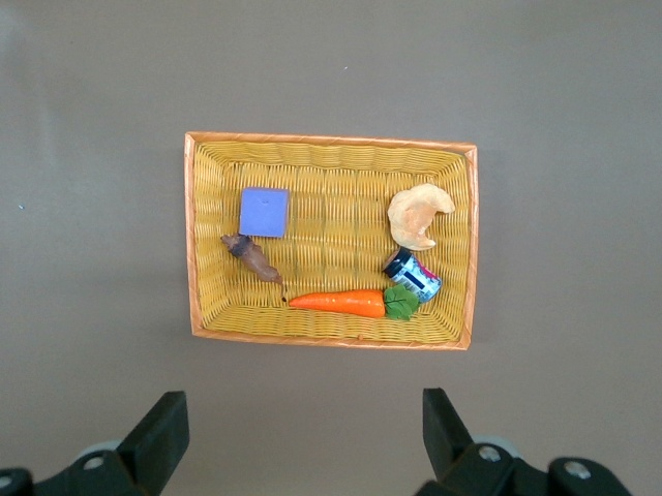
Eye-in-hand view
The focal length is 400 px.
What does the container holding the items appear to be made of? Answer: It appears to be made of woven wicker or a similar material.
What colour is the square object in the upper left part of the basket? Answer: Blue
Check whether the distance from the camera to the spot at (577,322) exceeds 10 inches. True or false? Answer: True
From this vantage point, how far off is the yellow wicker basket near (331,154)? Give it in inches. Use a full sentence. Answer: From where the picture was taken, the yellow wicker basket near (331,154) is about 21.7 inches away.
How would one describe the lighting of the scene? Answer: Even and fairly soft
